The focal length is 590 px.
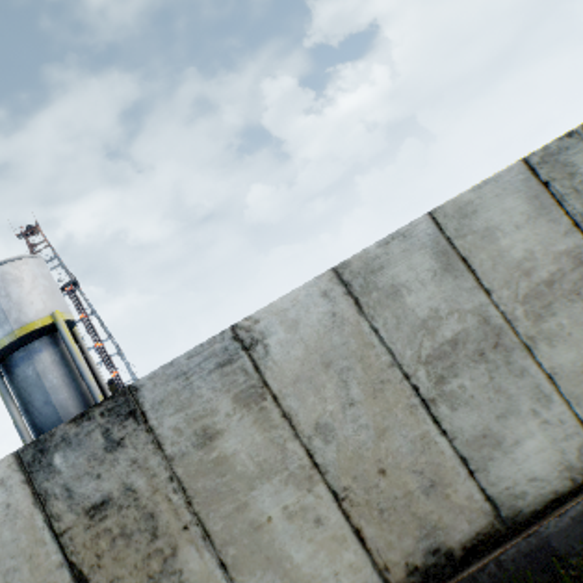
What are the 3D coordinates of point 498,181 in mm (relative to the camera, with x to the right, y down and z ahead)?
(2138, -1196, 6795)

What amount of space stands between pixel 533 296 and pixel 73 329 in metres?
22.7

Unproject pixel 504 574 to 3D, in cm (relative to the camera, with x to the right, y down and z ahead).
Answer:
(179, 248, 582)

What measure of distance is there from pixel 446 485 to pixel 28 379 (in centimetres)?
2028

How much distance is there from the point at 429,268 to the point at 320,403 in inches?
71.4

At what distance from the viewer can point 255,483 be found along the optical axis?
579 centimetres

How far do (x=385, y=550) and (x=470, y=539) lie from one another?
31.2 inches

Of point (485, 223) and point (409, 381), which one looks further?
point (485, 223)

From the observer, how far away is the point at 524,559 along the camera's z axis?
19.7ft

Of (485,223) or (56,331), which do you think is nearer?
(485,223)

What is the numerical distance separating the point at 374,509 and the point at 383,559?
0.43 meters

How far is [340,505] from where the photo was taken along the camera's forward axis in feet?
19.3

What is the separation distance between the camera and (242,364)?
5997 millimetres

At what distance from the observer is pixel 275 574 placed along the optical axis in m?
5.66

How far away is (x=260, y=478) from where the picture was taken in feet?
19.1

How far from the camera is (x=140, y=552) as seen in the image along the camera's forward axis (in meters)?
5.51

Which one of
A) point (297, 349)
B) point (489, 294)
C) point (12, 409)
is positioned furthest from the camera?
point (12, 409)

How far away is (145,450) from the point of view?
5.70 meters

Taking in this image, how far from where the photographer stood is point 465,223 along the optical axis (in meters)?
6.64

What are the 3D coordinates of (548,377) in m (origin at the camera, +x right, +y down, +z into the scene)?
(2.43, 0.83, 6.42)

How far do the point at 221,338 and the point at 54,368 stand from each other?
62.4ft

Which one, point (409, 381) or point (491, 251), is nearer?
point (409, 381)

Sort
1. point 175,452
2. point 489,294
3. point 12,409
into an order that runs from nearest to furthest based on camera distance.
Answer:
point 175,452 < point 489,294 < point 12,409
